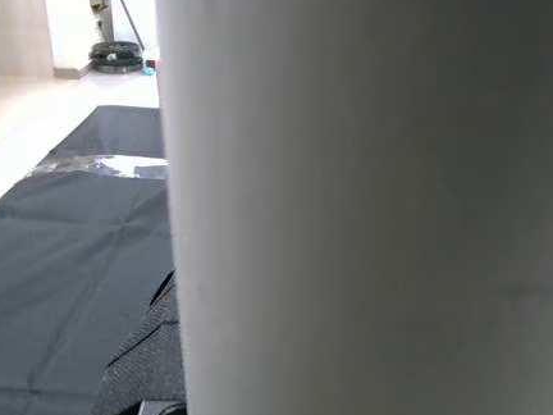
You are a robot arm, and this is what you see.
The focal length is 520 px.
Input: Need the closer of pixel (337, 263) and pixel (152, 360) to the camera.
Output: pixel (337, 263)
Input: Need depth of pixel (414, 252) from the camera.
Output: 47 mm
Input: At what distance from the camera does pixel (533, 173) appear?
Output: 44 mm
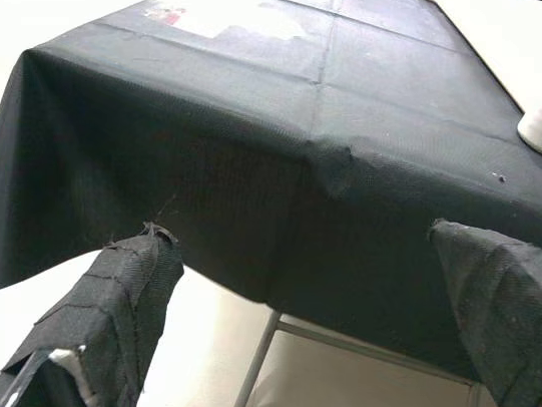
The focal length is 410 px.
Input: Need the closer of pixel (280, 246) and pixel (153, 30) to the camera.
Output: pixel (280, 246)
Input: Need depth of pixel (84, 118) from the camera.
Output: 224 mm
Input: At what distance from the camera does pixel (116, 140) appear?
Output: 226 mm
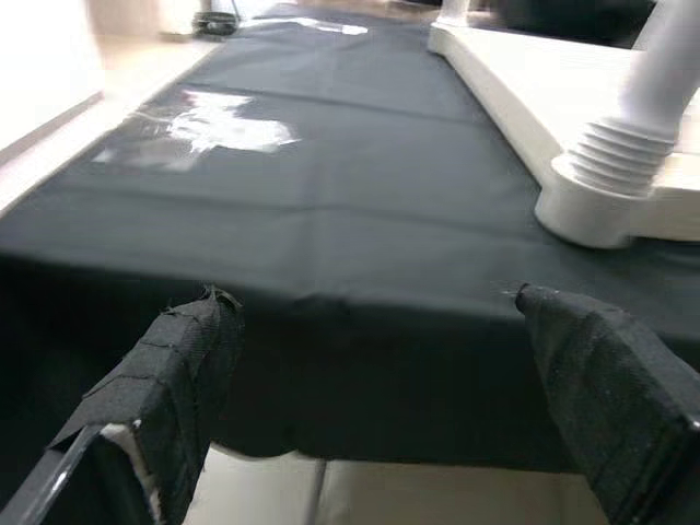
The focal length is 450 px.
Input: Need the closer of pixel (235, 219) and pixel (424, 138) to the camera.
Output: pixel (235, 219)
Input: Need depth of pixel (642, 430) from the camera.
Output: 66 mm
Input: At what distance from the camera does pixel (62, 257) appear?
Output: 214 mm
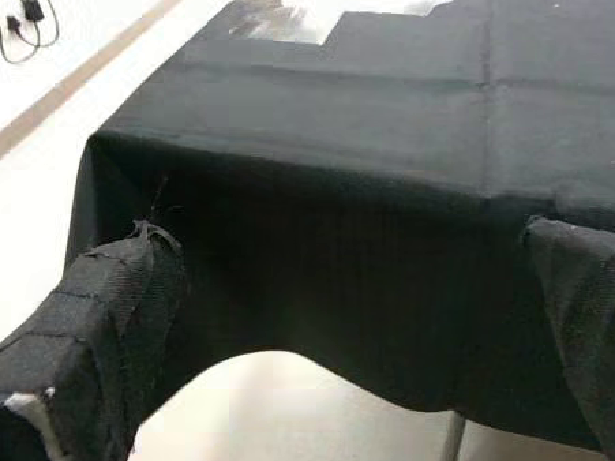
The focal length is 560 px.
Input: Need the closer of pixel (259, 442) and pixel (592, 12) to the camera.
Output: pixel (592, 12)
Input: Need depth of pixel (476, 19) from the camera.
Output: 281 mm
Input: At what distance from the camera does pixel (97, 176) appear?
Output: 221 mm
